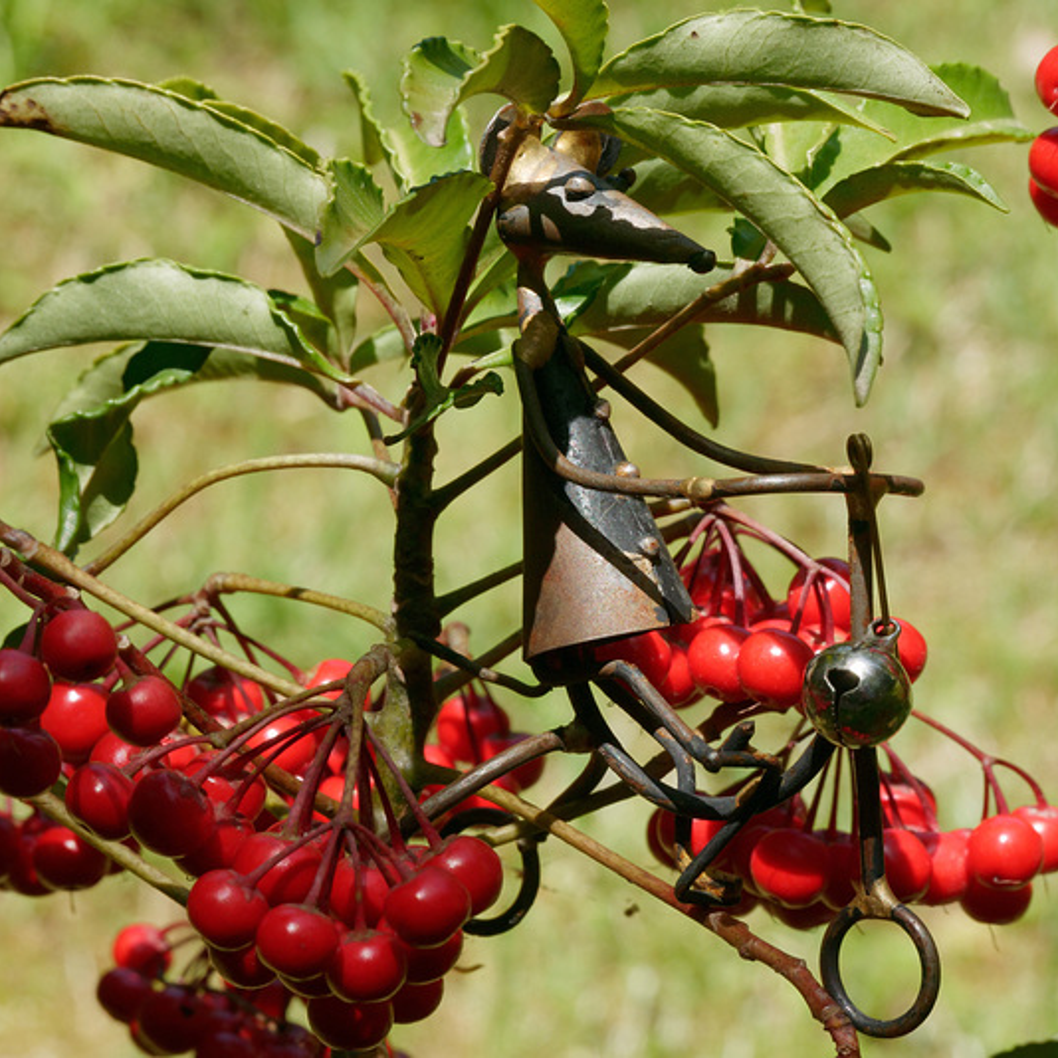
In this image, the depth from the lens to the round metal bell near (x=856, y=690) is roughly 27.3 centimeters.
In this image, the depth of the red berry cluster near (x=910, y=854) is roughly 32.1 centimeters.
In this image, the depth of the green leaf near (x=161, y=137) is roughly 30.5 centimeters.
